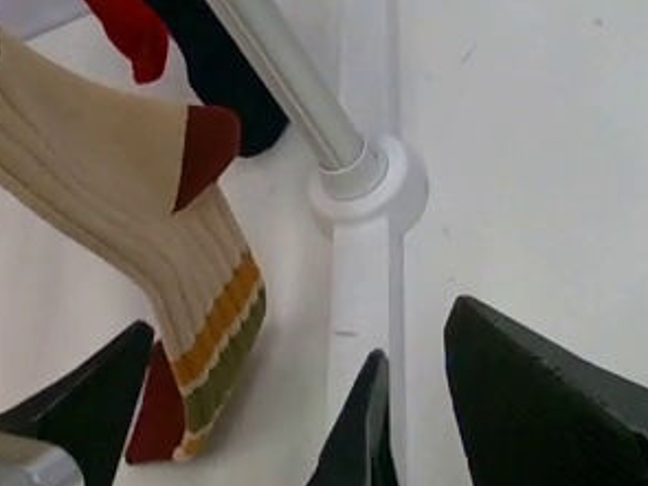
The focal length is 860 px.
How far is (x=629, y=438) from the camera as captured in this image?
0.303ft

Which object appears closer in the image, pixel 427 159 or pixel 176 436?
pixel 176 436

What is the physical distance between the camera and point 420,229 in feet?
1.46

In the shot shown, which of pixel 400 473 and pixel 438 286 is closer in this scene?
pixel 400 473

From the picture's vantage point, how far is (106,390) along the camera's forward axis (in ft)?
0.89

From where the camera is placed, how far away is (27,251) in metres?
0.55

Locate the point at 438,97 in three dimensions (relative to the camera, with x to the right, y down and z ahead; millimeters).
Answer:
(62, -80, 487)

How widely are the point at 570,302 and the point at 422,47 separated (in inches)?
7.51

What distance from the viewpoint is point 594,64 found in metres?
0.46

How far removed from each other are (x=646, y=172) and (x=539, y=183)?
0.05 m

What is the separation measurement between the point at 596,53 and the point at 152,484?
313 millimetres

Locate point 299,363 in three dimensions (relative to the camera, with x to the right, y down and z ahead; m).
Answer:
(-0.013, 0.059, 0.426)

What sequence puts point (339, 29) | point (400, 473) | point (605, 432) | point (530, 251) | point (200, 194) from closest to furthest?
point (605, 432), point (200, 194), point (400, 473), point (530, 251), point (339, 29)

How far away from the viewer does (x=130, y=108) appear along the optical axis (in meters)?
0.30

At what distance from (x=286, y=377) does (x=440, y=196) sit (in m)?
0.12

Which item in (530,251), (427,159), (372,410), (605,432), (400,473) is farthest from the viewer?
(427,159)

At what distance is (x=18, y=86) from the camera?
255 millimetres

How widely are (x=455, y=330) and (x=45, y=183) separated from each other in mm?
167

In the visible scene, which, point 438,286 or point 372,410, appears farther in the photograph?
point 438,286

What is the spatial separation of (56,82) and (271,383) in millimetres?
207

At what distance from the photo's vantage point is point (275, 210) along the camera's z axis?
19.20 inches

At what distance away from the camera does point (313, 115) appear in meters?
0.39

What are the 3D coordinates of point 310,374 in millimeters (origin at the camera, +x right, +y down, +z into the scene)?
(-7, 63, 421)
